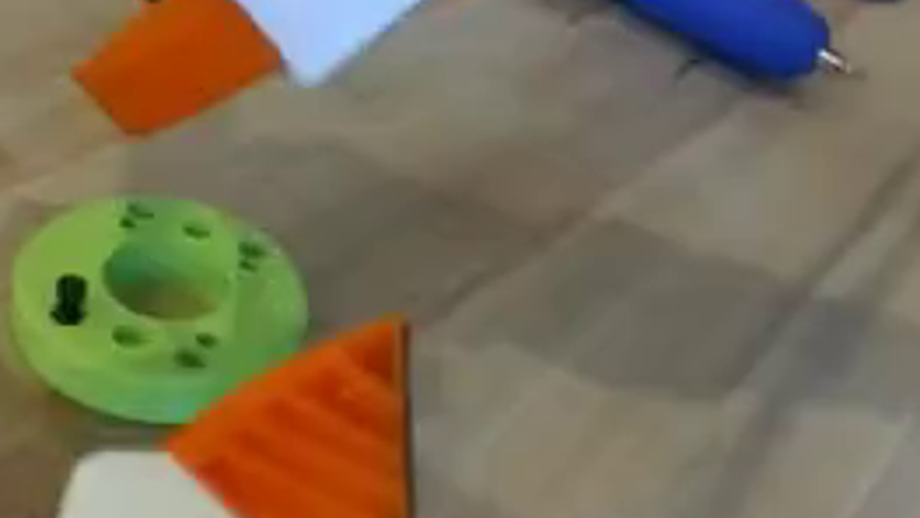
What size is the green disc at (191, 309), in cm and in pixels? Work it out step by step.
Physical size ≈ 8.6 cm
Opposite edges: (12, 309), (306, 309)
Size in pixels = 306 - 12 = 294 px
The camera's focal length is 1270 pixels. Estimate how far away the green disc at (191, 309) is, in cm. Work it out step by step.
Distance from the camera = focal length · physical size / size in pixels = 1270 · 8.6 / 294 = 37.1 cm
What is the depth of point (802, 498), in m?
0.413
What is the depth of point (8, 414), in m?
0.358
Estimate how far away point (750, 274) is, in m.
0.508
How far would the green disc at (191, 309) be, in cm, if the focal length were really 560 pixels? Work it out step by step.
Distance from the camera = focal length · physical size / size in pixels = 560 · 8.6 / 294 = 16.4 cm
